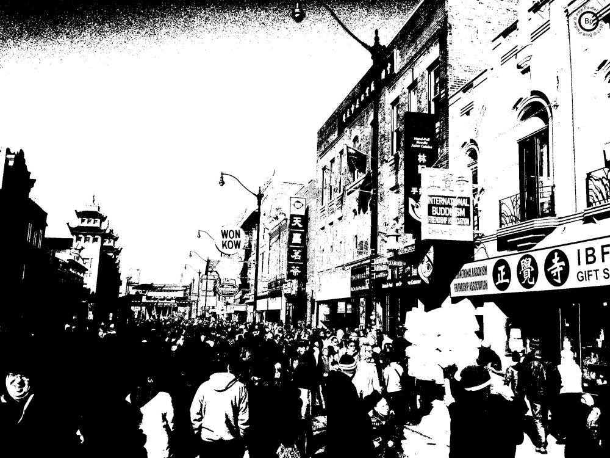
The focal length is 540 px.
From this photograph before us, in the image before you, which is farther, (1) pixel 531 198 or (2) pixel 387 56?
(2) pixel 387 56

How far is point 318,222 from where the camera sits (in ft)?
112

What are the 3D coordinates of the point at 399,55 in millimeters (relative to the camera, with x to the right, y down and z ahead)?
(4053, -7390, 23188)

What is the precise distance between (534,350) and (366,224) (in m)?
12.5

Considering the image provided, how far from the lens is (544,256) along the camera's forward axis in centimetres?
1305

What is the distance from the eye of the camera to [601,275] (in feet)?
37.2

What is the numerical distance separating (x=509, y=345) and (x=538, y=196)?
4440 mm

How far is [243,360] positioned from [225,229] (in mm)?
44190

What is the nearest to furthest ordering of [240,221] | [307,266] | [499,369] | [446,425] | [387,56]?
[446,425]
[499,369]
[387,56]
[307,266]
[240,221]

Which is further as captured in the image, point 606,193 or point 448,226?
point 448,226

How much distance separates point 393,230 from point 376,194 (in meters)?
2.97

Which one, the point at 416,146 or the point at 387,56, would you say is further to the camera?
the point at 387,56

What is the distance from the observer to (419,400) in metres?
11.1

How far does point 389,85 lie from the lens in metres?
24.2

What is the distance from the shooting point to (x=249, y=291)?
64688 millimetres

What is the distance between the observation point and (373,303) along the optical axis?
24.7 metres

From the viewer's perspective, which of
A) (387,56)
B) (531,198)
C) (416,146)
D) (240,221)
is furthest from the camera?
(240,221)

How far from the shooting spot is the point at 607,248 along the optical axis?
11266mm

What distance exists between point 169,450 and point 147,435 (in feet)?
0.99

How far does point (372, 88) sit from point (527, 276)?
14.5 m

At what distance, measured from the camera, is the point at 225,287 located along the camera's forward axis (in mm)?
46625

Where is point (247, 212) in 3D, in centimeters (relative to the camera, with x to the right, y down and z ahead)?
(-657, -193, 6247)

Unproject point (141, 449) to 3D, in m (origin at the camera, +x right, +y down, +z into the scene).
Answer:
(-2.00, 2.70, 6.65)
